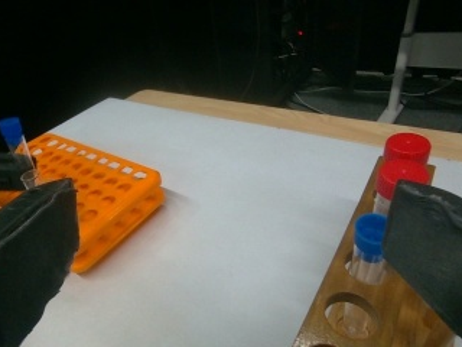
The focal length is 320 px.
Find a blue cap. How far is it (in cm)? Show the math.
Location: (370, 223)
Edges: (371, 214), (371, 258)
Span in pixels = 258 − 214 = 44 px
Real span ≈ 1.9 cm
Depth = focal length × real span ÷ span in pixels = 320 × 1.9 ÷ 44 = 13.8 cm
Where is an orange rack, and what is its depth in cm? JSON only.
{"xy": [120, 191], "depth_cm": 32.8}
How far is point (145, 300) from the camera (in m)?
0.27
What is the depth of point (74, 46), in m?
1.27
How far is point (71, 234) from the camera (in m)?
0.08
